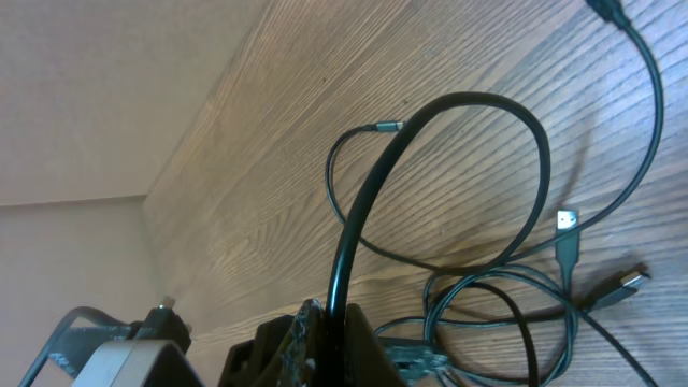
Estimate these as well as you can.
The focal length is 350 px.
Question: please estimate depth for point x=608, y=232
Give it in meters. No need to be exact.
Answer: About 0.24 m

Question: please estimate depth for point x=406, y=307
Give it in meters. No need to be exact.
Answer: About 0.36 m

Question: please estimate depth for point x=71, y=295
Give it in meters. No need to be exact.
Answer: About 0.79 m

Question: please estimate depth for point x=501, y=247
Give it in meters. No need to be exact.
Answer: About 0.29 m

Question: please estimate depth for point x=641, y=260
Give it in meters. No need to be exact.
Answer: About 0.23 m

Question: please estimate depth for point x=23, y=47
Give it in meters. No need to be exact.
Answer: About 0.40 m

